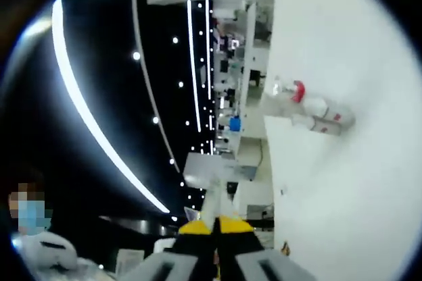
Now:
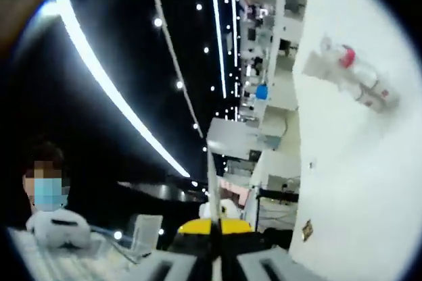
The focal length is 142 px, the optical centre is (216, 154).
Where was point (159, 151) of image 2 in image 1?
[137, 187]
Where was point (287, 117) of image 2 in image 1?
[262, 146]
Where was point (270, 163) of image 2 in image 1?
[248, 193]
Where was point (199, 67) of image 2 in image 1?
[174, 101]
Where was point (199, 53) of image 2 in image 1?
[174, 87]
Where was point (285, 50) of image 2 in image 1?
[255, 80]
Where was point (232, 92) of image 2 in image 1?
[207, 125]
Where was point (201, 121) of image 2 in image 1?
[177, 156]
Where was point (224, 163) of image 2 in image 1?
[203, 197]
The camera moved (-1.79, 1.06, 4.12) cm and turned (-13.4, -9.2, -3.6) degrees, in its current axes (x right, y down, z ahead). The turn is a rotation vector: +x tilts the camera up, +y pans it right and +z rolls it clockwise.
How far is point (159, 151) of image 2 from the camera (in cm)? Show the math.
Match in image 1: (137, 187)
Lens distortion: too large to triangulate
Estimated depth ≈ 249.7 cm
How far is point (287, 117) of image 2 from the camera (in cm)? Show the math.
Match in image 1: (262, 146)
Lens distortion: too large to triangulate
Estimated depth ≈ 340.1 cm
